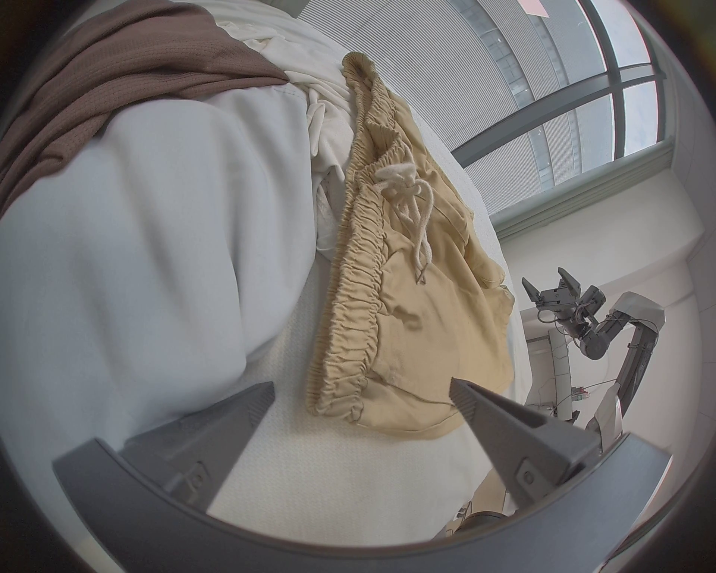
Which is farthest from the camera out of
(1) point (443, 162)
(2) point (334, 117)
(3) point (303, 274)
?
(1) point (443, 162)

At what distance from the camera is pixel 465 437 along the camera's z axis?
168 mm

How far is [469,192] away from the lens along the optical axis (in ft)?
2.476

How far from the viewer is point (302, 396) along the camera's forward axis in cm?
8.3

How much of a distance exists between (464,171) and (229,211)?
1499 millimetres

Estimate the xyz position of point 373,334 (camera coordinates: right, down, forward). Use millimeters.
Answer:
(9, 26, 102)

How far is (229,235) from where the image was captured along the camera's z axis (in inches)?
2.56

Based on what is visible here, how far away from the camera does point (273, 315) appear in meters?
0.074

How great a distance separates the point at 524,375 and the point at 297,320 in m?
0.842

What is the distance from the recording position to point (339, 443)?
0.085 metres

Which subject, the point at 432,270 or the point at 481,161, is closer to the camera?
the point at 432,270

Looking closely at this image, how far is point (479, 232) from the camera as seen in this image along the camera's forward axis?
1.734ft

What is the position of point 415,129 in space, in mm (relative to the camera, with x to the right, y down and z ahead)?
(57, -151, 150)

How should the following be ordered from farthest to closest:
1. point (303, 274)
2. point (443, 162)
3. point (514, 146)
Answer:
point (514, 146) → point (443, 162) → point (303, 274)

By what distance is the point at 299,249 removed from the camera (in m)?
0.092

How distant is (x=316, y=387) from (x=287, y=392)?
14mm

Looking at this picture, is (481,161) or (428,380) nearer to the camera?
(428,380)

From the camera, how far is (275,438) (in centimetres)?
6.7

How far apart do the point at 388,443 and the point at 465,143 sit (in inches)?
67.64

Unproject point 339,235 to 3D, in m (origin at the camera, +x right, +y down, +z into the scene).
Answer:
(-0.010, -0.029, 0.107)

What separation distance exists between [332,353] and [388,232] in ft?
0.302

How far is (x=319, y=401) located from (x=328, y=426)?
0.022 m

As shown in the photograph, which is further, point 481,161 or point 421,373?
point 481,161
